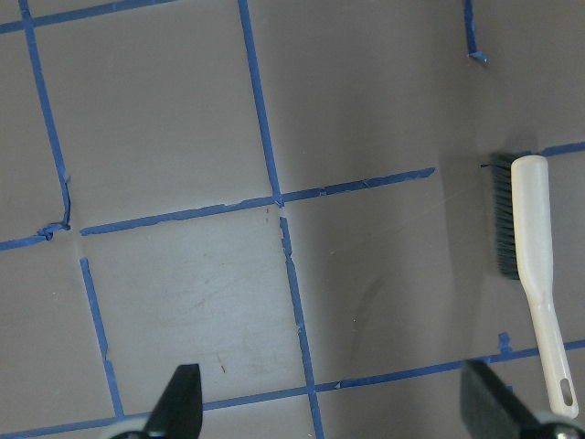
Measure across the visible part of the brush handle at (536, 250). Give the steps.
Physical span ≈ 28.0 cm
Edges: (525, 157), (557, 413)
Span in the image = √((557 − 525)² + (413 − 157)²) = 258 px
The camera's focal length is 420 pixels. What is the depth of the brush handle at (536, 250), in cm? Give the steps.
Depth = focal length × physical span ÷ span in the image = 420 × 28.0 ÷ 258 = 45.6 cm
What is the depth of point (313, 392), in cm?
52.5
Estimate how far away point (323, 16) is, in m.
0.47
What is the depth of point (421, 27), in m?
0.47
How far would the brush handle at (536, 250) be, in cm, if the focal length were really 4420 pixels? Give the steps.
Depth = focal length × physical span ÷ span in the image = 4420 × 28.0 ÷ 258 = 479.7 cm
